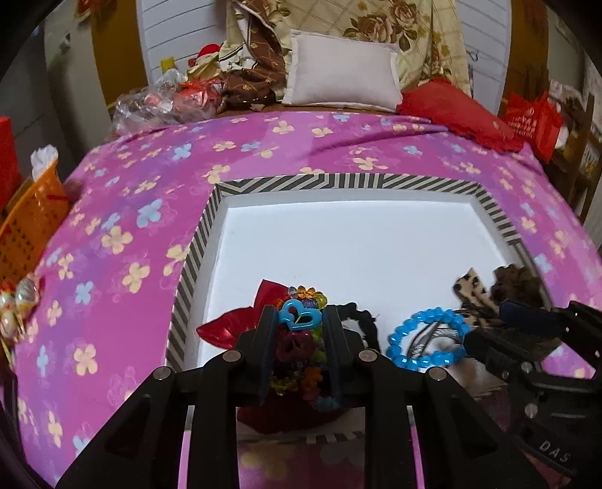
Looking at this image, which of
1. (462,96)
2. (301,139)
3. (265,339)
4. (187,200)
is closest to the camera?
(265,339)

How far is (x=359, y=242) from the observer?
0.215 meters

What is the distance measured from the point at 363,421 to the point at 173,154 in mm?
492

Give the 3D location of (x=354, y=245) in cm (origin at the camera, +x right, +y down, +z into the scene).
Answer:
(5.0, 0.1, 21.3)

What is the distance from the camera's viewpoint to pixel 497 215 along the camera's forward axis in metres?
0.204

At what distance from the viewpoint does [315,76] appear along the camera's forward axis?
621 mm

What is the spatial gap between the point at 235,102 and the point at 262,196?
0.610 m

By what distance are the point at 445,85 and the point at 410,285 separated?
2.580 ft

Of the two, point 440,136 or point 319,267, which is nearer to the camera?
point 319,267

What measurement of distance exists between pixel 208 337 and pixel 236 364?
0.068 metres

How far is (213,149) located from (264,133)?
103 mm

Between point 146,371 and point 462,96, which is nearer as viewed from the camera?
point 146,371

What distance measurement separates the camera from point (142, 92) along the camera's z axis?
22.35 inches

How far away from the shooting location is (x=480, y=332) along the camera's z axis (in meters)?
0.094

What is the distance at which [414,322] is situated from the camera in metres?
0.152

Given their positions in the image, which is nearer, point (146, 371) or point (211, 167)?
point (146, 371)

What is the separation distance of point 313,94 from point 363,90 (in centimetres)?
16.1

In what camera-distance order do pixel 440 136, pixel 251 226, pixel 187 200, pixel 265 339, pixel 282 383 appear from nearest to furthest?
pixel 265 339 → pixel 282 383 → pixel 251 226 → pixel 187 200 → pixel 440 136

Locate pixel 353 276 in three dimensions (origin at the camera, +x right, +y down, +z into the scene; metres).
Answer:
(0.044, 0.026, 0.191)

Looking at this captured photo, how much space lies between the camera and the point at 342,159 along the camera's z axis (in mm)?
328

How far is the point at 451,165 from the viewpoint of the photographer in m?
0.337

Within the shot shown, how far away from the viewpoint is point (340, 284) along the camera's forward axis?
18.6 cm

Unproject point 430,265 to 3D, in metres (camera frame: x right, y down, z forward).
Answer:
(0.122, 0.019, 0.195)
